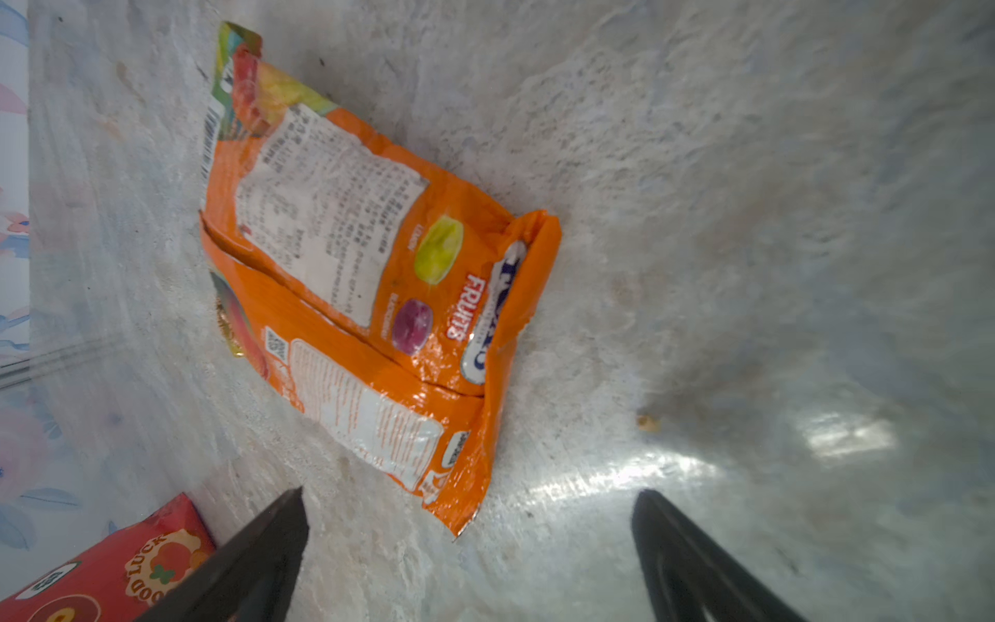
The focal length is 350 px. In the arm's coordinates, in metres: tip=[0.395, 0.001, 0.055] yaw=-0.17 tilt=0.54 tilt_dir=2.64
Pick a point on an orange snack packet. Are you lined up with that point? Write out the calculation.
Orange snack packet: at (377, 270)
Going straight down, the gripper lands at: (522, 424)
Offset right in the image ≈ -0.033 m
Offset up in the image ≈ 0.057 m
Image right, in the arm's axes = (cos(yaw), sin(yaw)) = (cos(-0.17), sin(-0.17)) = (0.986, -0.169)
Image up, in the arm's axes = (-sin(yaw), cos(yaw)) = (0.169, 0.986)
Move = offset right · image right + offset up · image up = -0.033 · (0.986, -0.169) + 0.057 · (0.169, 0.986) = (-0.023, 0.062) m
Goal = tip + move = (0.395, 0.001) + (-0.023, 0.062) = (0.372, 0.063) m
Length of the move = √((-0.023)² + 0.062²) = 0.066 m
Lined up (within 0.02 m)? 0.066 ≥ 0.02, so no
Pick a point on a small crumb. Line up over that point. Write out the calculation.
Small crumb: at (648, 423)
Going straight down, the gripper lands at: (522, 424)
Offset right in the image ≈ 0.040 m
Offset up in the image ≈ 0.014 m
Image right, in the arm's axes = (cos(yaw), sin(yaw)) = (cos(-0.17), sin(-0.17)) = (0.986, -0.169)
Image up, in the arm's axes = (-sin(yaw), cos(yaw)) = (0.169, 0.986)
Move = offset right · image right + offset up · image up = 0.040 · (0.986, -0.169) + 0.014 · (0.169, 0.986) = (0.042, 0.007) m
Goal = tip + move = (0.395, 0.001) + (0.042, 0.007) = (0.437, 0.008) m
Length of the move = √(0.042² + 0.007²) = 0.043 m
Lined up before the move (within 0.02 m)? 0.043 ≥ 0.02, so no
